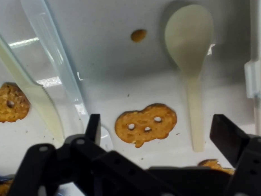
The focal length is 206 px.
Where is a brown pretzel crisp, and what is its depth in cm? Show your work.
Location: (142, 122)
Edge pixels: (116, 134), (177, 116)
Apparent span = sqrt((177 - 116)^2 + (134 - 116)^2) = 64 px
Physical span: about 6.1 cm
Distance = focal length * physical span / apparent span = 206 * 6.1 / 64 = 19.6 cm
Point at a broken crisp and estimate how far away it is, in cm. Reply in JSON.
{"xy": [16, 110], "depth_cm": 18.8}
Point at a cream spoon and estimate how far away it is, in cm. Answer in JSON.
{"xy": [188, 36], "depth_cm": 16.7}
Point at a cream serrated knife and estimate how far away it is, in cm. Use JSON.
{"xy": [43, 102], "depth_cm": 18.9}
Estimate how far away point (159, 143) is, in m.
0.22
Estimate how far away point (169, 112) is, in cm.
19.7
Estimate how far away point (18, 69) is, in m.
0.17
